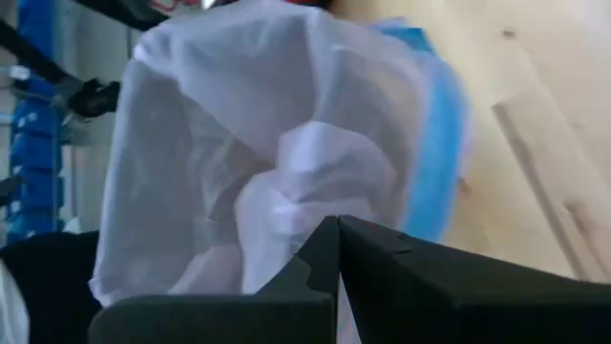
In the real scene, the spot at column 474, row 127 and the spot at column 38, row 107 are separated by 149.4 inches, point to point.
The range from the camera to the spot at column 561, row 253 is 9.8 inches.
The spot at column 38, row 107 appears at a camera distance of 113.9 inches.
